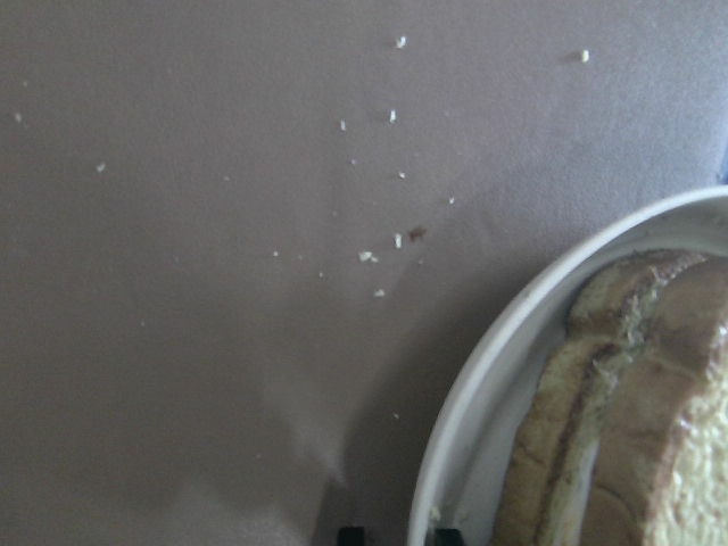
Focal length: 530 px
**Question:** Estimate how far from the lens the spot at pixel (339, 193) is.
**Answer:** That's 5.5 in.

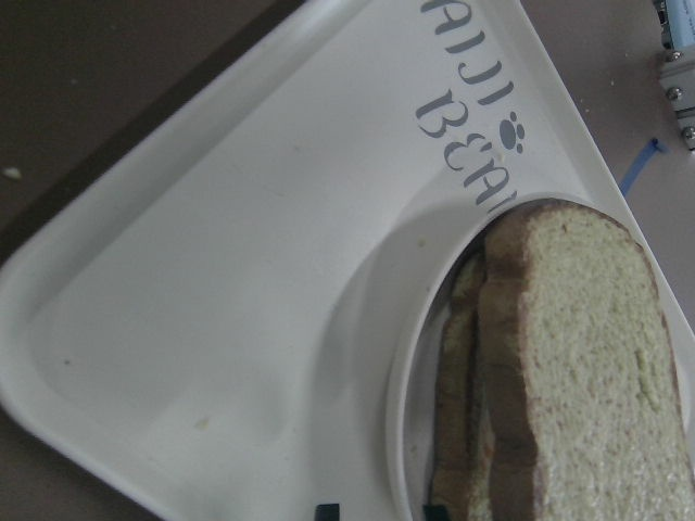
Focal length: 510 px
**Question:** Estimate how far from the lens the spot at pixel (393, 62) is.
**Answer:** That's 8.5 in.

